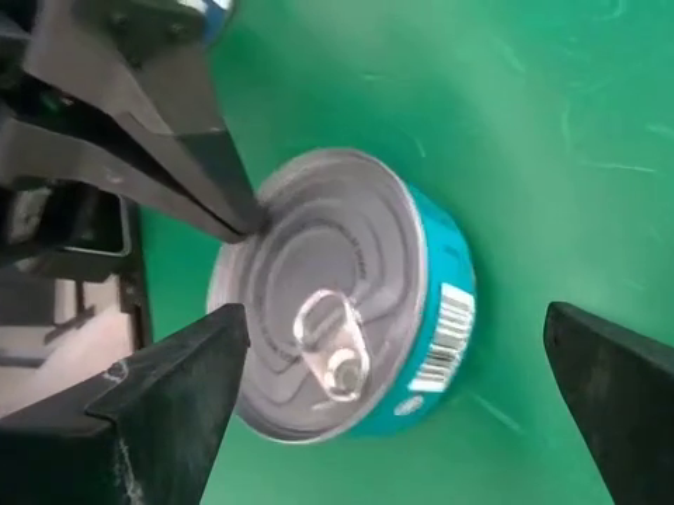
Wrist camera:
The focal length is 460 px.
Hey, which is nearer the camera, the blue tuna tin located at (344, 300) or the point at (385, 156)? blue tuna tin located at (344, 300)
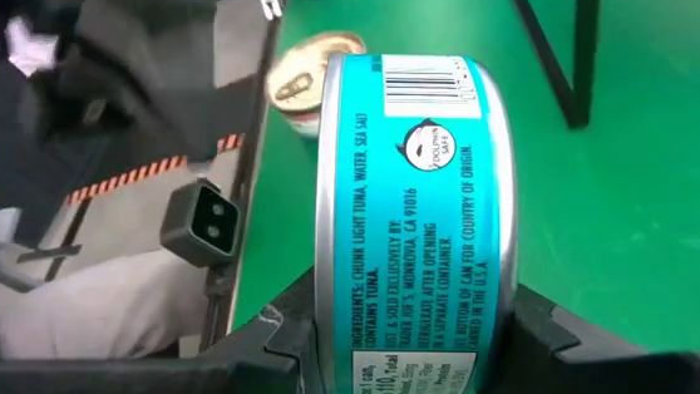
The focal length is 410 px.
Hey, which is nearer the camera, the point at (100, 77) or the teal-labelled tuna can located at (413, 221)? teal-labelled tuna can located at (413, 221)
